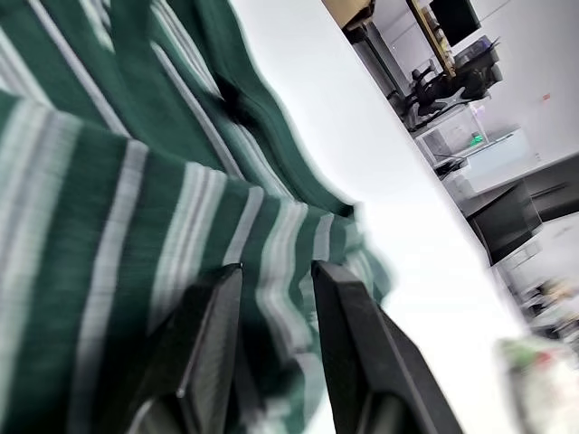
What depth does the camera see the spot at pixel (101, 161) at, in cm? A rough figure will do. Close to 8 centimetres.
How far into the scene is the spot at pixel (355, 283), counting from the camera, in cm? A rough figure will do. About 7 centimetres from the camera.
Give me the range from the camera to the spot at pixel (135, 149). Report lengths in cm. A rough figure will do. It's roughly 9 centimetres from the lens.
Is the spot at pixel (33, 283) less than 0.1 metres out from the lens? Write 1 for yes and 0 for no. 1
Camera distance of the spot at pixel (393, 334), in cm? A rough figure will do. Maybe 6 centimetres.
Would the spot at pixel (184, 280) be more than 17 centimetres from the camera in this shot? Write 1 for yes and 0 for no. 0
